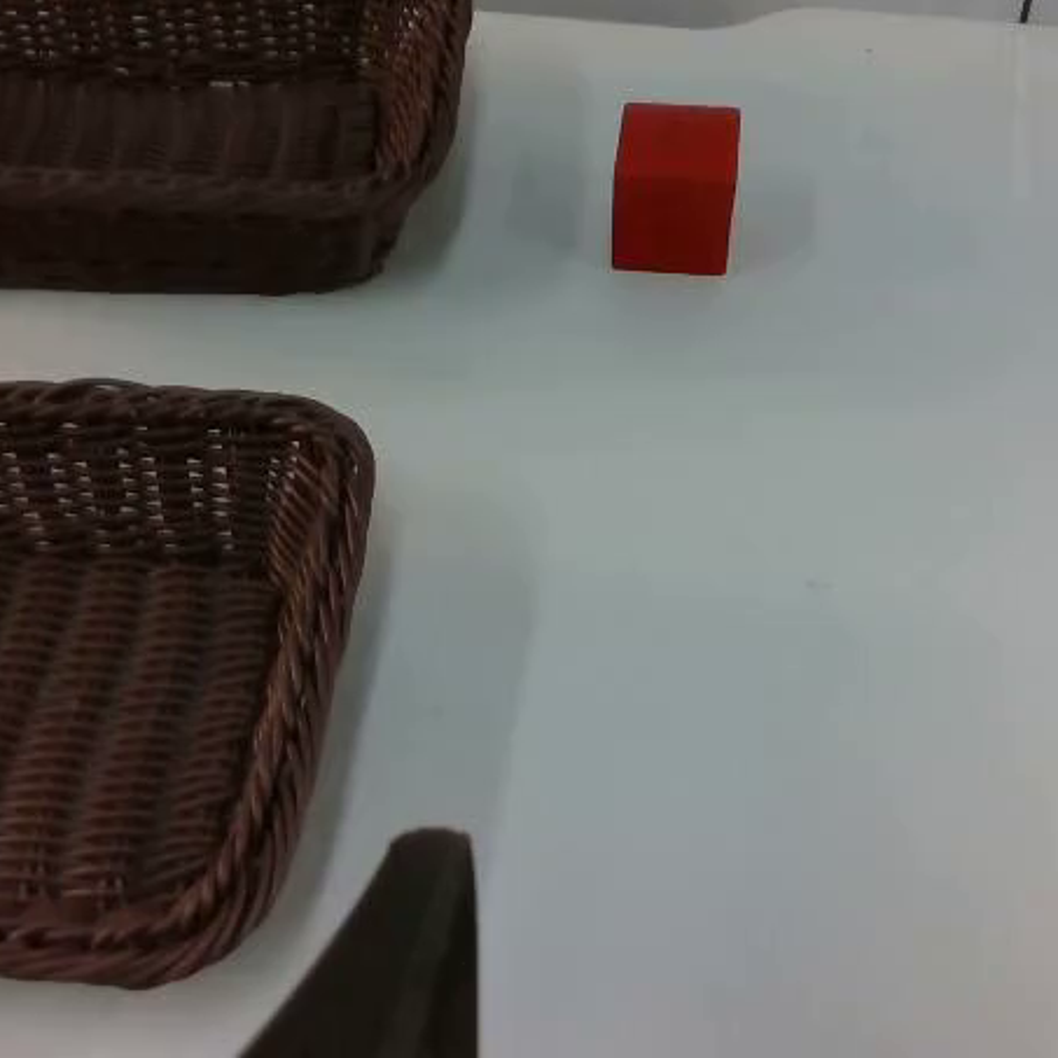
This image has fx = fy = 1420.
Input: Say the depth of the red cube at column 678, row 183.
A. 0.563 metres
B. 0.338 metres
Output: A
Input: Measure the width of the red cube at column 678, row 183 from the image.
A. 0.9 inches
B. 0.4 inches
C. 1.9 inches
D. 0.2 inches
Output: C
